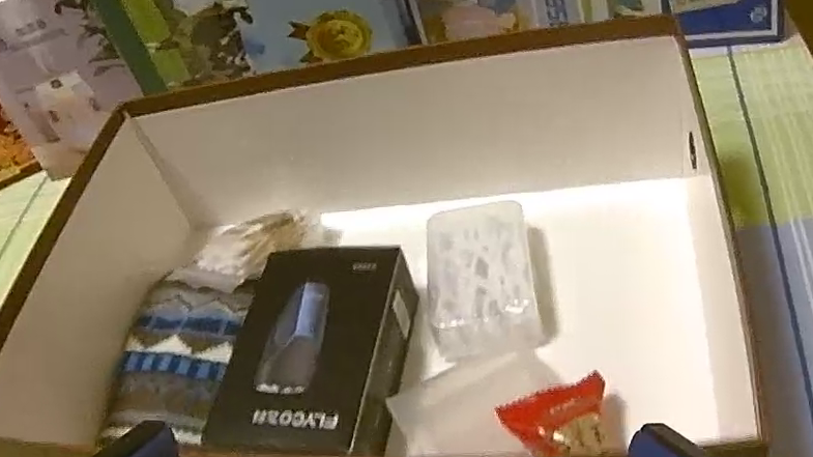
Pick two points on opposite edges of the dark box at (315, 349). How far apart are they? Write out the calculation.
Actual span ≈ 8.7 cm
Edge pixels: (239, 333), (401, 368)
Apparent span = √((401 - 239)² + (368 - 333)²) = 166 px
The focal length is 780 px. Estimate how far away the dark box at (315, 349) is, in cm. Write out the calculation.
Distance = focal length · actual span / apparent span = 780 · 8.7 / 166 = 40.9 cm
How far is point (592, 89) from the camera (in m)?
0.413
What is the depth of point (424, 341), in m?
0.423
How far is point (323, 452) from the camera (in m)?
0.342
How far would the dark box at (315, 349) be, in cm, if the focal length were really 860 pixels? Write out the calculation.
Distance = focal length · actual span / apparent span = 860 · 8.7 / 166 = 45.1 cm
